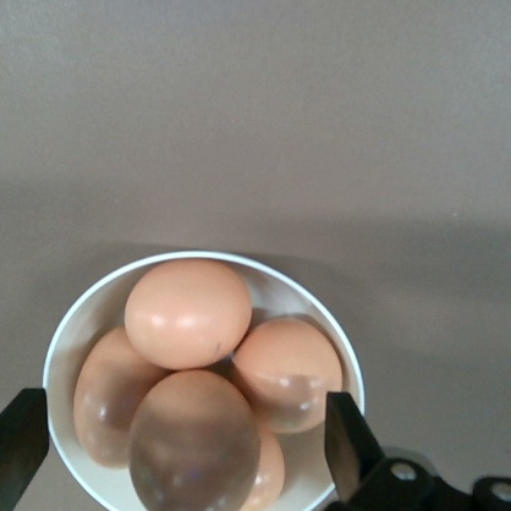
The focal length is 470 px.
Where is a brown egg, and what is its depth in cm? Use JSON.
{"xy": [196, 438], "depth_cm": 14.5}
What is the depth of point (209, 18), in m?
0.188
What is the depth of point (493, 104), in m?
0.187
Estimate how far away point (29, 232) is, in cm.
21.0
